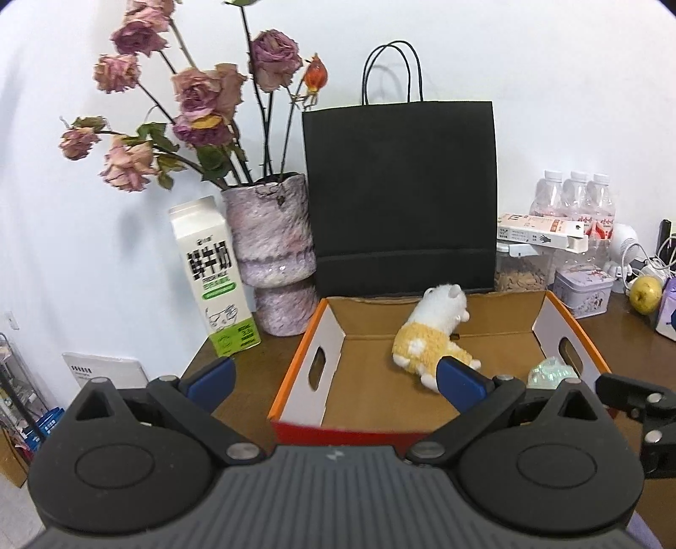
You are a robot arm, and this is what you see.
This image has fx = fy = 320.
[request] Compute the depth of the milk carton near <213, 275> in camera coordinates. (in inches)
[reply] about 16.2 in
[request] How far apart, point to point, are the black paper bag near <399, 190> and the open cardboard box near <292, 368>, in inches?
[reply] about 10.0 in
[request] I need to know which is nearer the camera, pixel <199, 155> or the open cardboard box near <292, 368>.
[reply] the open cardboard box near <292, 368>
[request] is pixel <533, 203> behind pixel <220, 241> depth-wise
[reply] yes
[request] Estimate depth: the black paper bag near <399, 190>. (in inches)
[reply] about 15.3 in
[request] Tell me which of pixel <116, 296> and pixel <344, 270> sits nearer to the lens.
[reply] pixel <344, 270>
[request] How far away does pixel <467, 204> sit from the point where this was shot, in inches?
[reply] about 14.9 in
